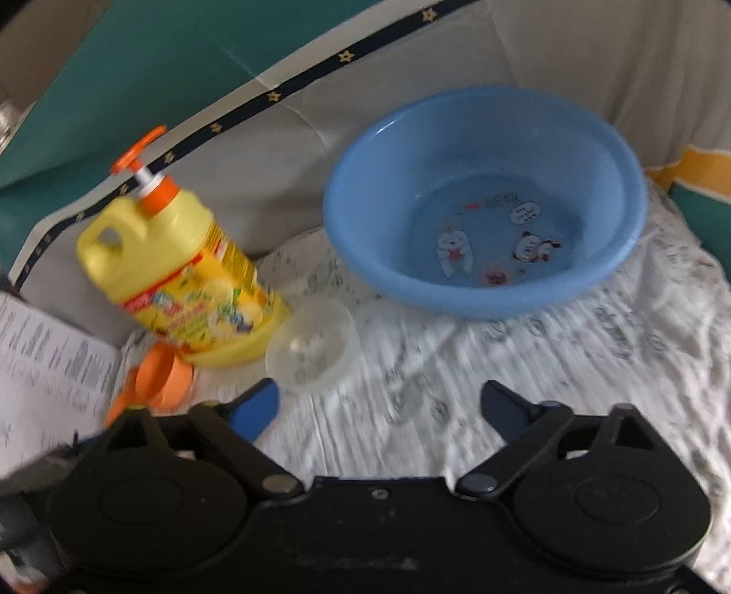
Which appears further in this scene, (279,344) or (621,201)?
(279,344)

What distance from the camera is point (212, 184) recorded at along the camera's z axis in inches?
14.64

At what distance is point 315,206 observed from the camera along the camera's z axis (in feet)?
1.294

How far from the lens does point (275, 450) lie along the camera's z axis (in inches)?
11.15

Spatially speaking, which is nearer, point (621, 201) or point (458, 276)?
point (621, 201)

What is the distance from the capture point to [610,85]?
0.861 feet

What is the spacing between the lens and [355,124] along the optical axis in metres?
0.349

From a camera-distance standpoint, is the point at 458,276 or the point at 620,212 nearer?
the point at 620,212

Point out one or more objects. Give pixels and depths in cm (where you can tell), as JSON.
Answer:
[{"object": "printed sheet", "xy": [41, 366]}, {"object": "clear bowl", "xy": [311, 347]}, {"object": "big blue basin", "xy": [484, 201], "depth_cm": 34.7}]

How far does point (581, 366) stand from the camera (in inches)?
8.95

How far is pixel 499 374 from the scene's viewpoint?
253mm

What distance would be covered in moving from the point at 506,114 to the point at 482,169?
0.076 metres

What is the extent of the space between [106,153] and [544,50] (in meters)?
0.545

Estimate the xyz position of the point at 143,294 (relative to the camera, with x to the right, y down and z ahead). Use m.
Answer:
(-0.220, -0.007, 0.263)

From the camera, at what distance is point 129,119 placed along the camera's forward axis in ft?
0.902

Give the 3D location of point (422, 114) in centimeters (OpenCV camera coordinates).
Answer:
(4.7, -19.8, 31.9)

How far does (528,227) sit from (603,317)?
121 millimetres

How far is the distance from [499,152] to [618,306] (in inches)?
8.29
